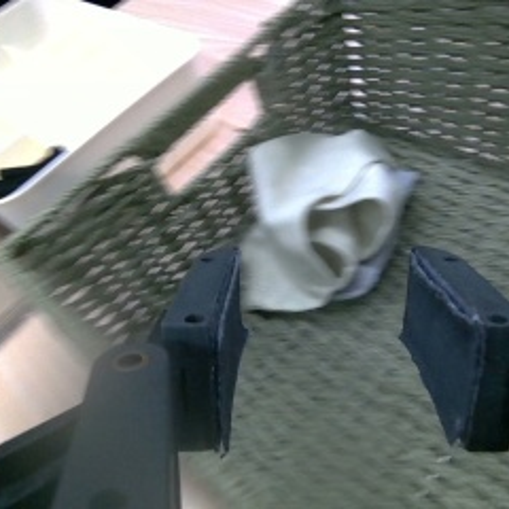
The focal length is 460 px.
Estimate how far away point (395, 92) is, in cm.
32.4
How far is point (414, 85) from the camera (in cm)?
30.9
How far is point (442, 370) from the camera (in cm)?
8.5
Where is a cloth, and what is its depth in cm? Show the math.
Pixel: (323, 217)
Edge pixels: (255, 220), (397, 220)
Size in the image = 397 - 255 = 142 px
True size ≈ 7.9 cm
Distance = focal length · true size / size in the image = 460 · 7.9 / 142 = 25.6 cm
